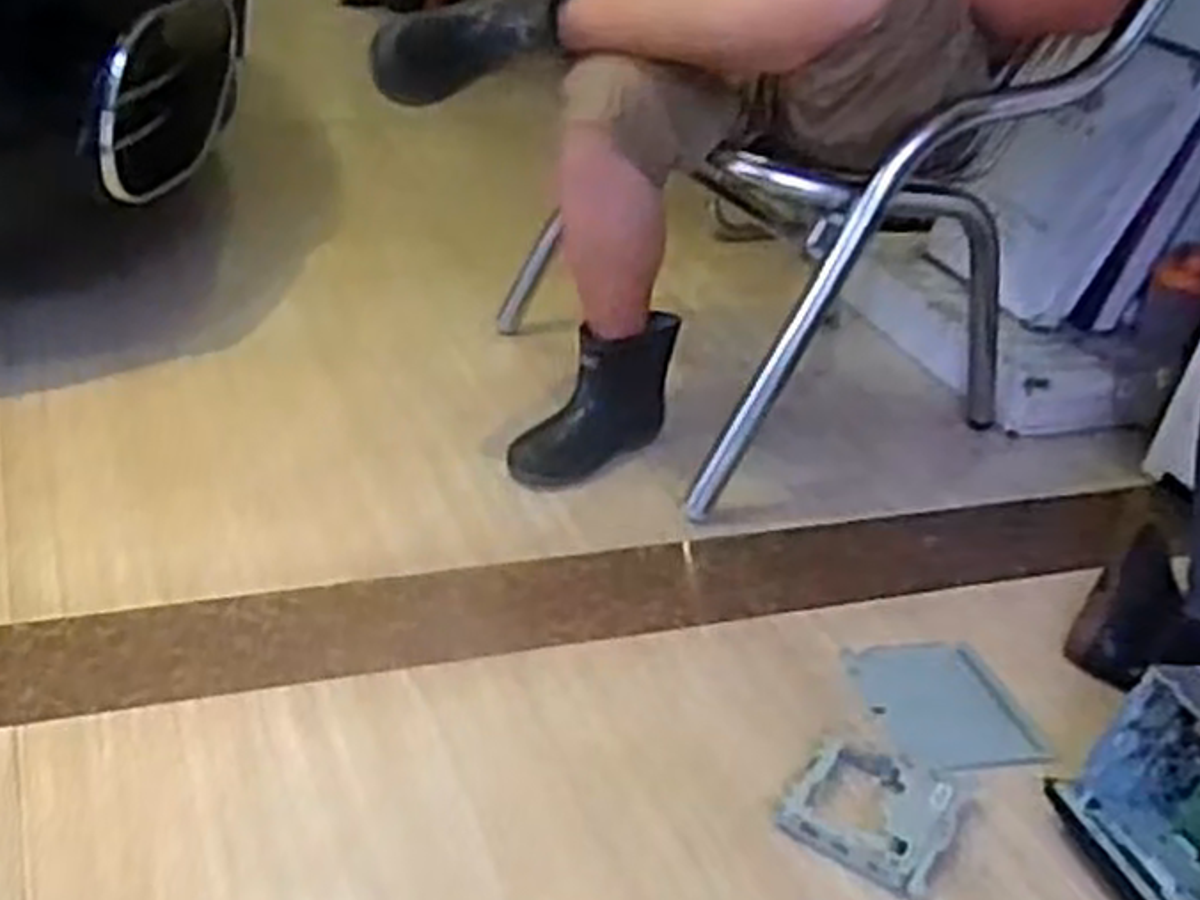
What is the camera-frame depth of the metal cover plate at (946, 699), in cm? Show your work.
Opposite edges: (846, 654), (1048, 759)
Real span across the view ≈ 23.1 cm
Apparent span = √((1048 − 846)² + (759 − 654)²) = 228 px
Focal length ≈ 1280 px
Depth = focal length × real span ÷ apparent span = 1280 × 23.1 ÷ 228 = 129.7 cm
